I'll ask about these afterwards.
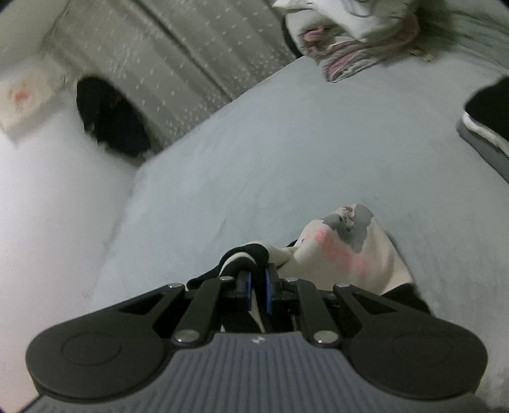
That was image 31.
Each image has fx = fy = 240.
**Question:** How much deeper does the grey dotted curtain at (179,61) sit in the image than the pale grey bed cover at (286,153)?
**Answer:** Approx. 123 centimetres.

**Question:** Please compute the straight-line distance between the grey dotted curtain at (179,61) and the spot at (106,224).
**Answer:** Approx. 170 centimetres.

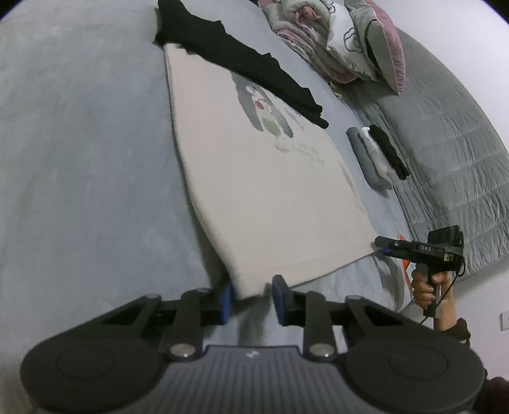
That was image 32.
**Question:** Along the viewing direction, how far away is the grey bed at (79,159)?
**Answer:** Approx. 11 centimetres.

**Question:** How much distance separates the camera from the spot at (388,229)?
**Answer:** Approx. 57 centimetres.

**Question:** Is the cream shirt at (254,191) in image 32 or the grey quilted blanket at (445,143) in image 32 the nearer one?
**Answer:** The cream shirt.

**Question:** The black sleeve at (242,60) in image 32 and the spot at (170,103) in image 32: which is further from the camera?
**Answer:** The black sleeve at (242,60) in image 32.

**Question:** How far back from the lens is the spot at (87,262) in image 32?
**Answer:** Approx. 10 centimetres.

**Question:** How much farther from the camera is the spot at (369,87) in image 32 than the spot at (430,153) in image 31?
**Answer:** 61 centimetres.

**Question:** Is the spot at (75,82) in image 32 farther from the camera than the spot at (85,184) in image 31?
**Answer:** No.

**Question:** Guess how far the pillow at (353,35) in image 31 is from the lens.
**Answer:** Approx. 55 centimetres.

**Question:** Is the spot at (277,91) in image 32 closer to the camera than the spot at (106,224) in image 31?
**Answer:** Yes.

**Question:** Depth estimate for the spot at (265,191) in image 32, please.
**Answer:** Approx. 22 centimetres.

